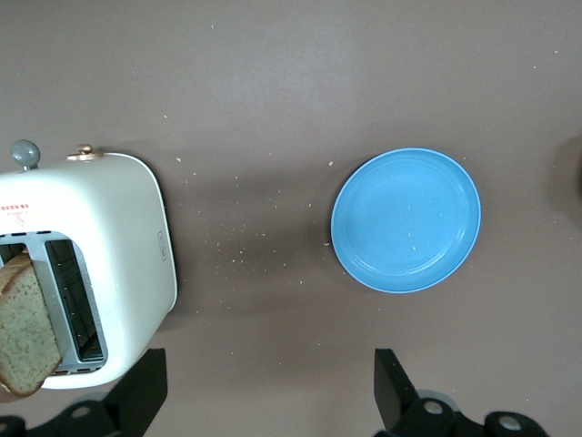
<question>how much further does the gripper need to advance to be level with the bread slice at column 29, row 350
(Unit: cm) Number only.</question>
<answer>13.7</answer>
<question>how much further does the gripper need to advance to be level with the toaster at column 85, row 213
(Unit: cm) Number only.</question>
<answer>15.4</answer>
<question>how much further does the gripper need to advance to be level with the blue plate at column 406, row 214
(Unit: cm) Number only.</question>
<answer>31.8</answer>
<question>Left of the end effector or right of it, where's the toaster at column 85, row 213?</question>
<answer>left</answer>
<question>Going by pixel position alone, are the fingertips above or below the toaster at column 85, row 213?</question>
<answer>below</answer>
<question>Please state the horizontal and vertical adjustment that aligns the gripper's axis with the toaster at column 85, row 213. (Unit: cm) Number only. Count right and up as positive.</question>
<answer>[-17.6, +5.7]</answer>
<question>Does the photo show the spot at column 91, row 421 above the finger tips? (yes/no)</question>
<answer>no</answer>
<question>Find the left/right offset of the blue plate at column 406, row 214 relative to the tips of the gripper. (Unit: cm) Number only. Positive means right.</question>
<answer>+16.3</answer>
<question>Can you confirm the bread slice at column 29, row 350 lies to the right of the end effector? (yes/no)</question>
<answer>no</answer>
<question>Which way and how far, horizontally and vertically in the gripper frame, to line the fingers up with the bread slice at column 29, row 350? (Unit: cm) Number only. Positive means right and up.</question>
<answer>[-22.2, -6.3]</answer>
